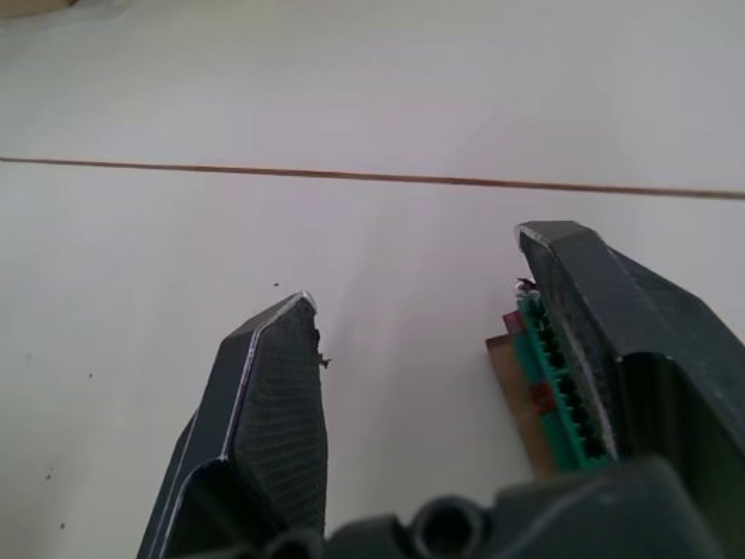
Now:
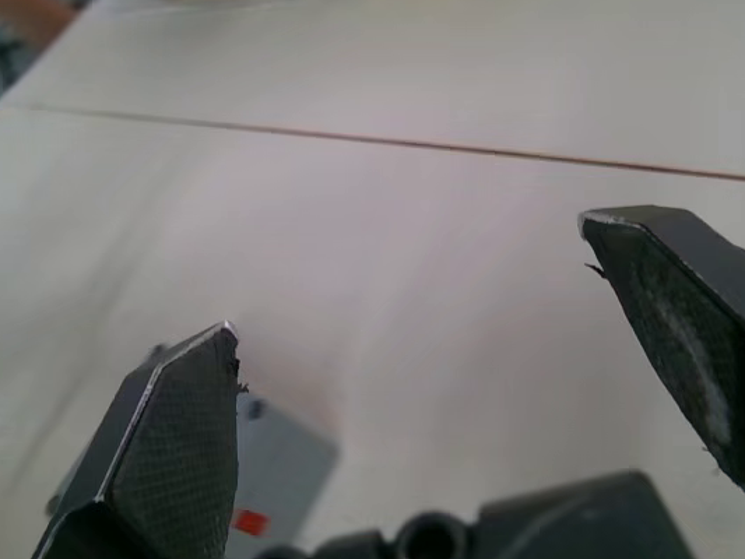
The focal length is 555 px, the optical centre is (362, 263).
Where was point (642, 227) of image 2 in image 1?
on the gripper
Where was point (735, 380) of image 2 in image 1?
on the gripper
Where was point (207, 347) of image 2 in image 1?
on the gripper
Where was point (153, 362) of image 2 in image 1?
on the gripper
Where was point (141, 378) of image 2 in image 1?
on the gripper
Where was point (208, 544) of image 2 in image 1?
on the gripper
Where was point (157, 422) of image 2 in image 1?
on the gripper
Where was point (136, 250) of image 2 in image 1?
out of view
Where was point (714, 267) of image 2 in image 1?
on the gripper
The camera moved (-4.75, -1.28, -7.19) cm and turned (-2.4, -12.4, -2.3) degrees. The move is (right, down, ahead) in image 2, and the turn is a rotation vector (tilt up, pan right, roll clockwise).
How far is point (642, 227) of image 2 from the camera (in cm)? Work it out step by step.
In image 1: it moves with the camera, so can't triangulate
Estimated depth: about 7.9 cm
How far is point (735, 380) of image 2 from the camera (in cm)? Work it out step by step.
In image 1: it moves with the camera, so can't triangulate
Estimated depth: about 6.3 cm
